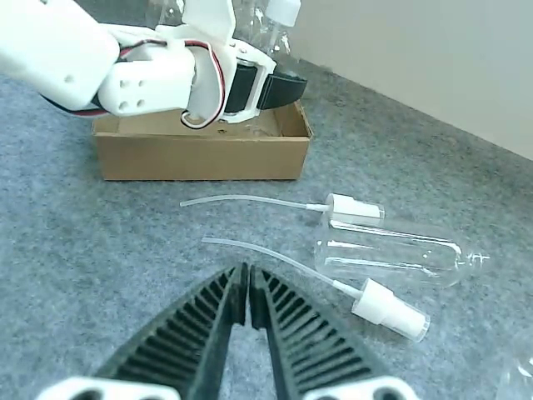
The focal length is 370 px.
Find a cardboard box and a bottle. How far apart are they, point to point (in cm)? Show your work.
Cardboard box: pixel (151, 146), depth ≈ 25.8 cm
Bottle: pixel (391, 252), depth ≈ 27.0 cm
Gap across the image ≈ 18.4 cm
Depth gap = 27.0 − 25.8 = 1.2 cm
Straight-line distance = √(gap across the image² + depth gap²) = √(18.4² + 1.2²) = 18.4 cm
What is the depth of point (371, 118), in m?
0.405
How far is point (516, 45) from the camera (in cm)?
35.6
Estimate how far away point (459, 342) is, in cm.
22.6
